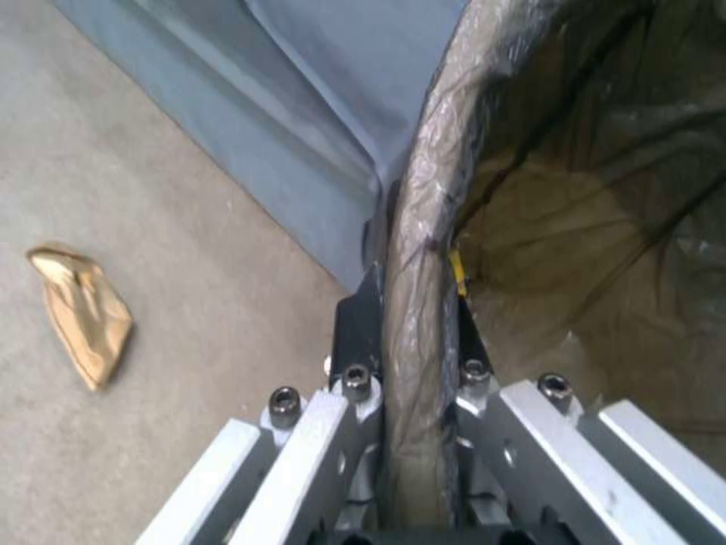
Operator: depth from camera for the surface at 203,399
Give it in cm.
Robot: 47.5 centimeters.
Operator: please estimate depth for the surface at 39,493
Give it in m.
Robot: It's about 0.389 meters away.
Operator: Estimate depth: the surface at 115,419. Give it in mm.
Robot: Looks like 443 millimeters.
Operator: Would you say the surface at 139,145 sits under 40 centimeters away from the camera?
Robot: No
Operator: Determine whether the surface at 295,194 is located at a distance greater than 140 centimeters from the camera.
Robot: No
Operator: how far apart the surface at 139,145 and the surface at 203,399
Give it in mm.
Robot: It comes to 426 millimeters.
